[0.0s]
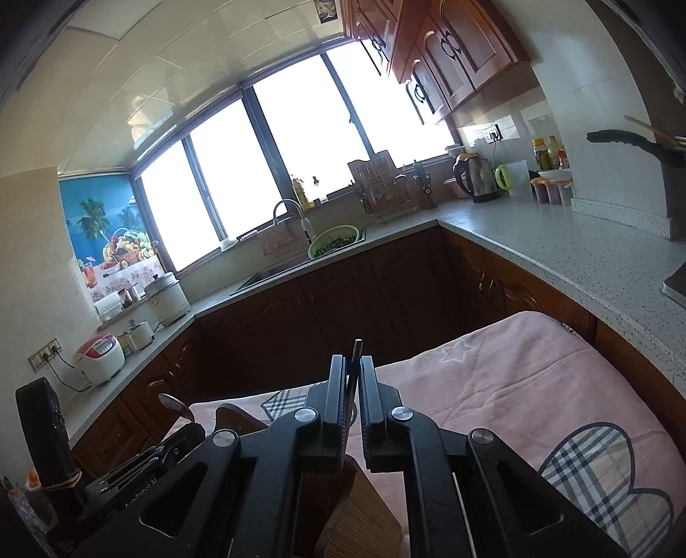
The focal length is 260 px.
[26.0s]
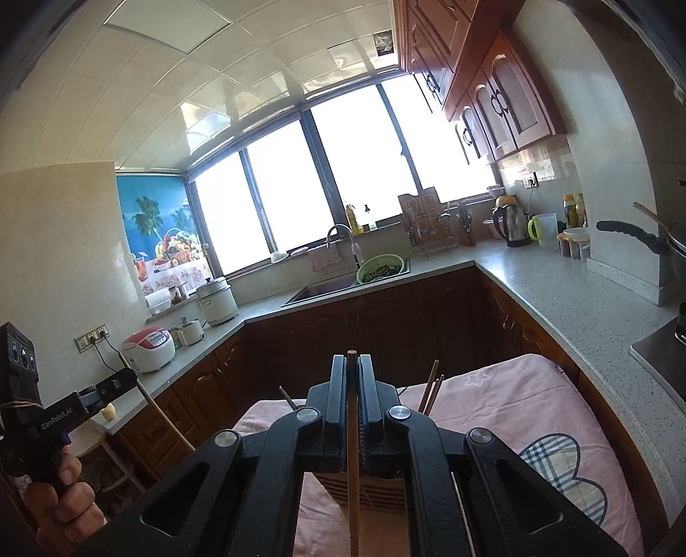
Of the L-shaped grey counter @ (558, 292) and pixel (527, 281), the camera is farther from pixel (527, 281).
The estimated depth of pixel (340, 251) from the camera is 176.4 centimetres.
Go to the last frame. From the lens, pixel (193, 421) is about 95.5 centimetres away.
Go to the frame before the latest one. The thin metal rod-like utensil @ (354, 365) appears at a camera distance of 11.1 centimetres.
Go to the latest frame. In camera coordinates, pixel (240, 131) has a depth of 177.4 centimetres.
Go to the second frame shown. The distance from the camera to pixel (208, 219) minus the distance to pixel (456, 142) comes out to 64.3 centimetres.
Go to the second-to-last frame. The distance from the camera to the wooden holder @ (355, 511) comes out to 10.5 centimetres.
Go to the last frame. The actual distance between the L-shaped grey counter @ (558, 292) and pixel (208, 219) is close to 248.5 centimetres.
